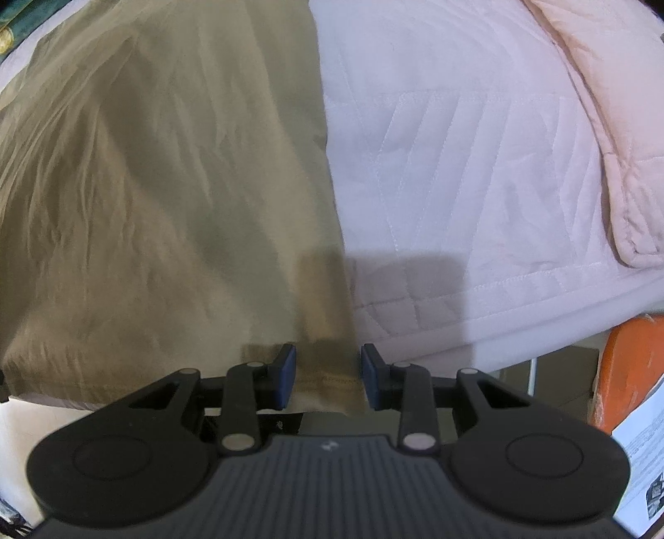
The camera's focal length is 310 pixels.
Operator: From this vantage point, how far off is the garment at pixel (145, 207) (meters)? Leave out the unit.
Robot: 0.131
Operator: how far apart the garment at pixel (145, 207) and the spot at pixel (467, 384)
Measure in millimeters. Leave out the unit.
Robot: 155
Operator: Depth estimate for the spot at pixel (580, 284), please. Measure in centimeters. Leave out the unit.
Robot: 13.5
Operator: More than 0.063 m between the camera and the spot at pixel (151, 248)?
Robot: Yes.
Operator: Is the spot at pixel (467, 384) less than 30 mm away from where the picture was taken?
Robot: No.
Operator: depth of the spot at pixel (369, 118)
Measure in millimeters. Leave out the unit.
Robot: 145
